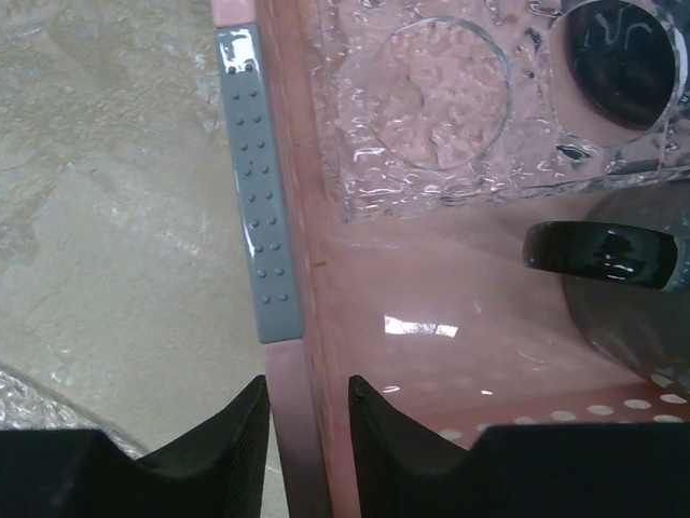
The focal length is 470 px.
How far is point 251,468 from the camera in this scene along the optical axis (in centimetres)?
8.8

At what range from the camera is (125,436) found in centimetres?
19.6

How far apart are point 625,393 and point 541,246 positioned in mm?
103

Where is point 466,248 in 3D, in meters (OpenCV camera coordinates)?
(0.051, -0.004, 0.202)

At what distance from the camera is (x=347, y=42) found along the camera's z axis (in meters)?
0.117

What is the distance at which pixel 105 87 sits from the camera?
0.192 metres

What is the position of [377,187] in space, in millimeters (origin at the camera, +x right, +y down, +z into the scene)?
(8, -18, 122)

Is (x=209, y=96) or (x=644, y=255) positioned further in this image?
(x=209, y=96)

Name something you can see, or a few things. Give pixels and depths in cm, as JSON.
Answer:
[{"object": "grey grip strip", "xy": [261, 216], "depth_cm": 11.6}]

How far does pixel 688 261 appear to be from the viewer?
0.129 meters

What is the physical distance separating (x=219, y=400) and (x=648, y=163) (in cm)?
17.5

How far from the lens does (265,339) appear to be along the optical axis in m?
0.116

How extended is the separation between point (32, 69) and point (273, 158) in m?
0.147

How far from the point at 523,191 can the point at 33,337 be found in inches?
7.83

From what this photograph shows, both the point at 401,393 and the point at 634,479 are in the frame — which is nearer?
the point at 634,479

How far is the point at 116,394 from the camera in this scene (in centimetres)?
19.5

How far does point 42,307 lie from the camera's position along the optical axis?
0.628 ft

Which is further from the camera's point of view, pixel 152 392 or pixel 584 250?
pixel 152 392
